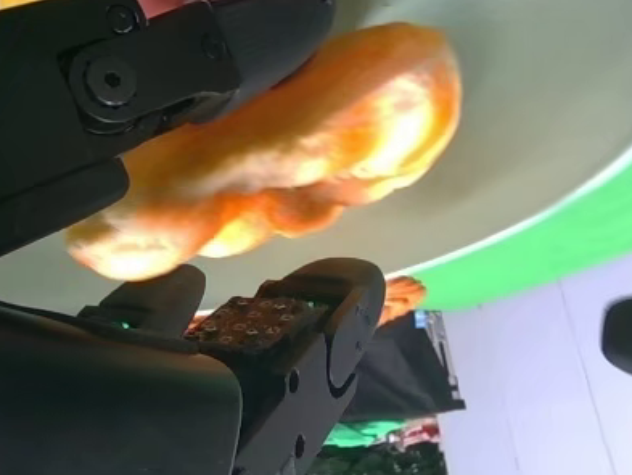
Query: Is the bread at <288, 156> nearer than 0.1 m to the camera or not?
Result: No
Query: Do you think pixel <406, 176> or pixel <517, 358> is closer to the camera?
Result: Pixel <406, 176>
Query: Kindly provide the distance between pixel <431, 181> and the bread at <288, 156>. Use m.
Result: 0.075 m
Query: Checking: how far is pixel <431, 181> from my camera right now, in m?
Result: 0.192 m
Query: If I'm looking through this camera, how far away is pixel <599, 245>, in m?
Result: 0.566 m
